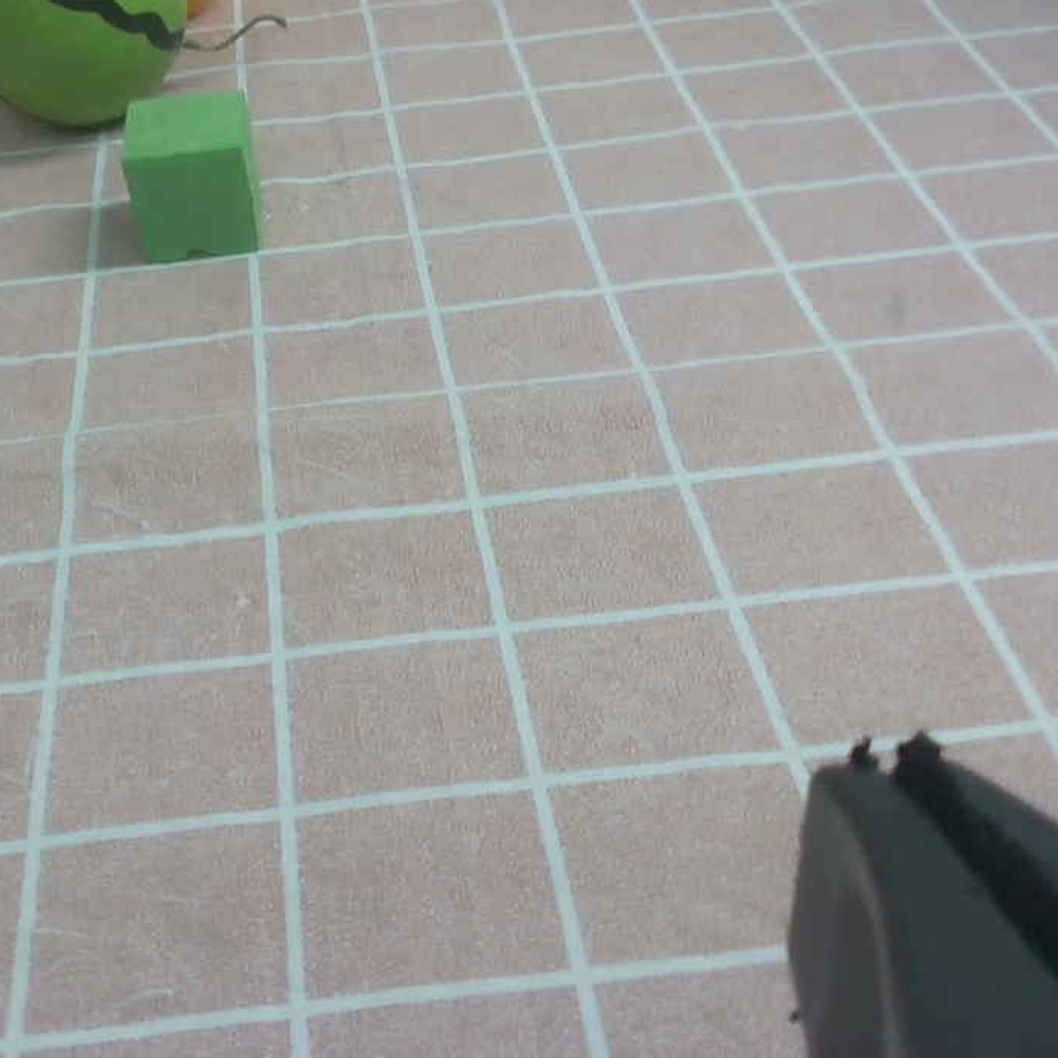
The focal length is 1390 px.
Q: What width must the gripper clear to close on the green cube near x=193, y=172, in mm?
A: 37 millimetres
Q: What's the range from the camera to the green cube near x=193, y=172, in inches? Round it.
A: 15 inches
